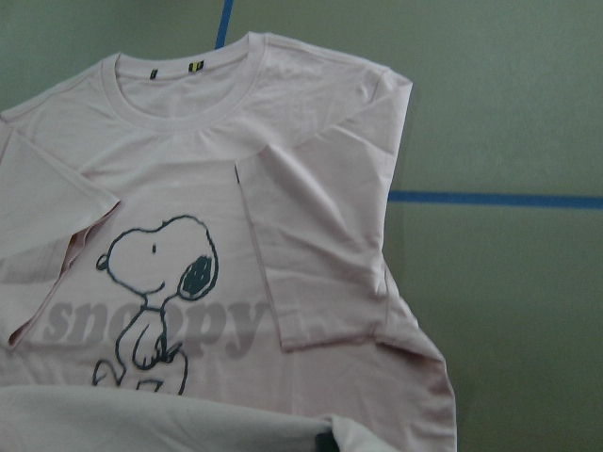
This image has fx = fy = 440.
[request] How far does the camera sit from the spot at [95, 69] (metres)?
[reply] Maybe 0.491 metres.
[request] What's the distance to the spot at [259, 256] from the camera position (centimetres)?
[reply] Depth: 36.9 centimetres.
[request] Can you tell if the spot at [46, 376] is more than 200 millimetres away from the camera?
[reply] Yes.
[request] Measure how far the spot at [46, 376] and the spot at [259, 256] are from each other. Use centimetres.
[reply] It comes to 21.2 centimetres.
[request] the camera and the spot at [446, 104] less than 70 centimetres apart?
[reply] Yes.
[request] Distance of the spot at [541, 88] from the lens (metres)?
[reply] The spot at [541, 88] sits about 0.369 metres away.
